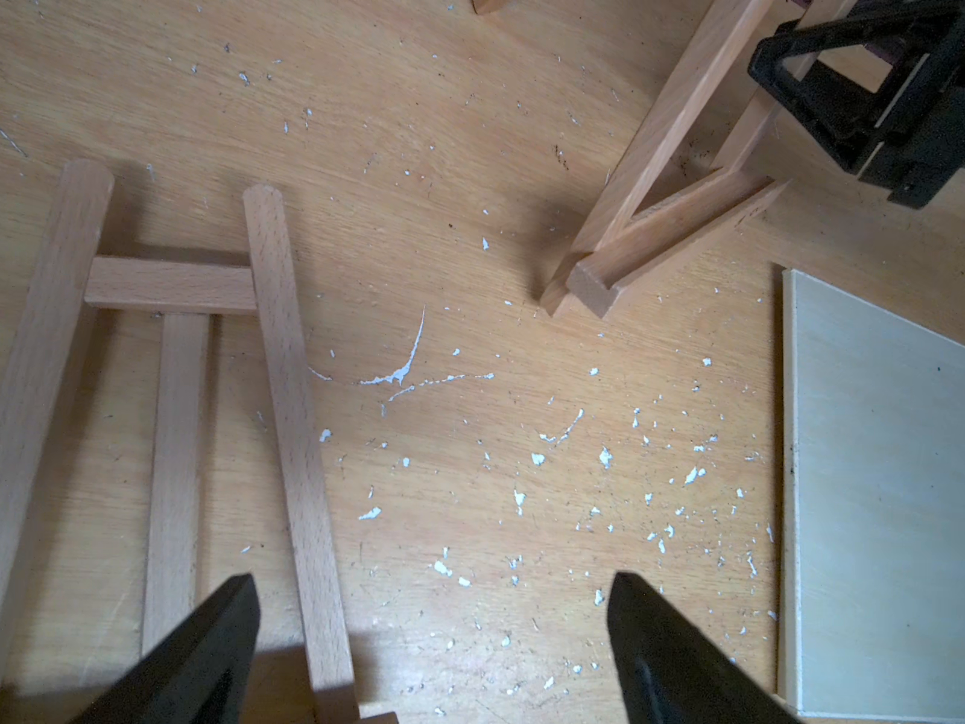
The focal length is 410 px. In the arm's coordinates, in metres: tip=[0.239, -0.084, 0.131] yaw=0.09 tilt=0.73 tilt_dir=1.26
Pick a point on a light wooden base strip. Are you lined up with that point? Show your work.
Light wooden base strip: pixel (175, 496)
Going straight down, the gripper lands at: (344, 517)
Gap right in the picture ≈ -0.076 m
Gap up in the picture ≈ 0.014 m
Picture right, in the arm's axes = (cos(yaw), sin(yaw)) = (cos(0.09), sin(0.09)) = (0.996, 0.090)
Picture up, in the arm's axes = (-sin(yaw), cos(yaw)) = (-0.090, 0.996)
Move = gap right · picture right + gap up · picture up = -0.076 · (0.996, 0.090) + 0.014 · (-0.090, 0.996) = (-0.077, 0.007) m
Goal = tip + move = (0.239, -0.084) + (-0.077, 0.007) = (0.162, -0.077) m
Distance to move = √((-0.077)² + 0.007²) = 0.077 m
Lined up (within 0.02 m)? 0.077 ≥ 0.02, so no
